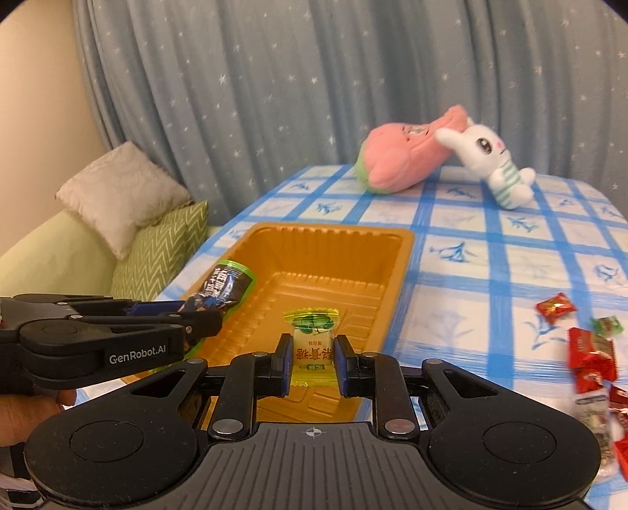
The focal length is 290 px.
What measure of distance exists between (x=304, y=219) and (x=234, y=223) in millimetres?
147

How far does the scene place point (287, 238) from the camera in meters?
0.384

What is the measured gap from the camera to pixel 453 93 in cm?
51.8

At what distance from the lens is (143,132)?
40.19 inches

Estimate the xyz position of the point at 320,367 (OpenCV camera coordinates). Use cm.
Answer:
(0.3, 4.5, 13.5)

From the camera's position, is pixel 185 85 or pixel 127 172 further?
pixel 127 172

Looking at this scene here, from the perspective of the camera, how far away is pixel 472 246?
1.207ft

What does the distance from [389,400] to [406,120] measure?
0.818 metres

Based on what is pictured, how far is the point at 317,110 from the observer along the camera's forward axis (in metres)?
0.724

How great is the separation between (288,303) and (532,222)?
0.414m

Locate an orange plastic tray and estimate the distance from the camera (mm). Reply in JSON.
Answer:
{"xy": [400, 267], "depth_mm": 269}

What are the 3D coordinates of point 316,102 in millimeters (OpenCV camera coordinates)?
(7, -463, 712)

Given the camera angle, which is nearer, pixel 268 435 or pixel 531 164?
pixel 268 435

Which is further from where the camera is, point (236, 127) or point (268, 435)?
point (236, 127)

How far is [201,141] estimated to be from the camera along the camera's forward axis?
98.5cm

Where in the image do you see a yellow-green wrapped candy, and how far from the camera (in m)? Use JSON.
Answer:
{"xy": [313, 341], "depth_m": 0.140}

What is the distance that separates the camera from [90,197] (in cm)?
83.6

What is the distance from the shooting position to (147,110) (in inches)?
37.73

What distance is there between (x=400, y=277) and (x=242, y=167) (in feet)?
2.740
